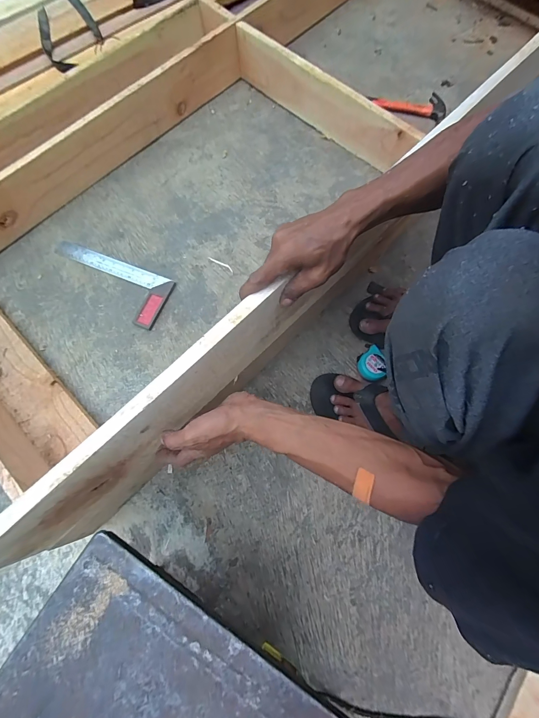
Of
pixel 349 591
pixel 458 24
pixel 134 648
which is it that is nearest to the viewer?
pixel 134 648

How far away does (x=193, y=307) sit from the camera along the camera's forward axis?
2.257 feet

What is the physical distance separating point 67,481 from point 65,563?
34.5cm

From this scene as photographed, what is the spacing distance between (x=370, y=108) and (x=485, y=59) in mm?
529

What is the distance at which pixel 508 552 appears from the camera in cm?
19.5

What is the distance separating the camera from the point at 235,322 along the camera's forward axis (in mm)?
382

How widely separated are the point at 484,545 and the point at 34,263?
902 millimetres

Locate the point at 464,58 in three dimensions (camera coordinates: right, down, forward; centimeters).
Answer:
(54.4, -83.7, 89.8)

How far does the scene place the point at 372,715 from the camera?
1.579ft

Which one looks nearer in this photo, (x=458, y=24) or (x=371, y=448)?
(x=371, y=448)

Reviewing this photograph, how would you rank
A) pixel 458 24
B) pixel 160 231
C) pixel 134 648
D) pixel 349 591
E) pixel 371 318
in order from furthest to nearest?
1. pixel 458 24
2. pixel 160 231
3. pixel 371 318
4. pixel 349 591
5. pixel 134 648

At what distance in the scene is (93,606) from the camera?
0.33 metres

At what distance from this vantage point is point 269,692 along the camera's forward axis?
0.31m

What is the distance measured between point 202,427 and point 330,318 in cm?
39.5

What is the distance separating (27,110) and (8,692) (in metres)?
0.99

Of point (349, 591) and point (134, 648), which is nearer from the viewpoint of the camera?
point (134, 648)

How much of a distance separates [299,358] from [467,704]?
594 millimetres

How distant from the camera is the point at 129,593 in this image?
33.3 centimetres

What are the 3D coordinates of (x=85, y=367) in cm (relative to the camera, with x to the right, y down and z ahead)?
(-37.5, 1.8, 65.6)

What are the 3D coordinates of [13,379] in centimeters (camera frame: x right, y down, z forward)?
(-48.9, 4.0, 61.8)

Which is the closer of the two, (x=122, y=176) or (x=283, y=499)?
(x=283, y=499)

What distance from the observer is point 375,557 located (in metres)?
0.55

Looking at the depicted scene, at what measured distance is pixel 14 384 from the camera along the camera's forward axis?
24.22 inches
